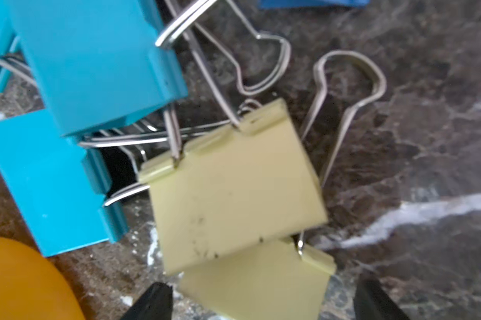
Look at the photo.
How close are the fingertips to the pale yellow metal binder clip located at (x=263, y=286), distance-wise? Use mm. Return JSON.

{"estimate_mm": 6}

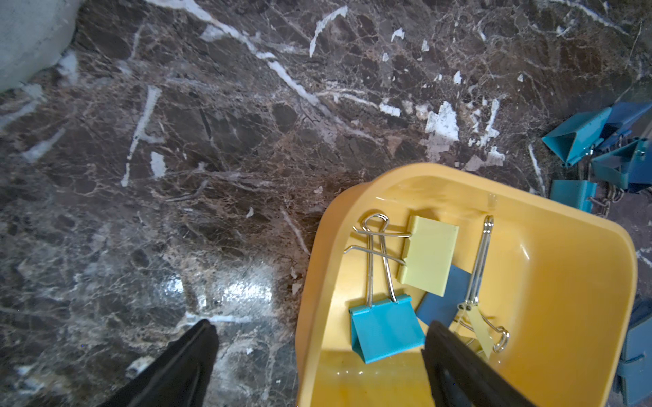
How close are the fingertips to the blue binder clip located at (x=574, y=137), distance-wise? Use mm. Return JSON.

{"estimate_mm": 287}

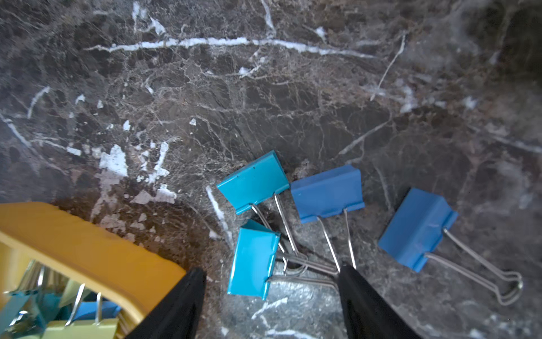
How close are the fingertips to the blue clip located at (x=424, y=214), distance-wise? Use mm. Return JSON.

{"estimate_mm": 115}

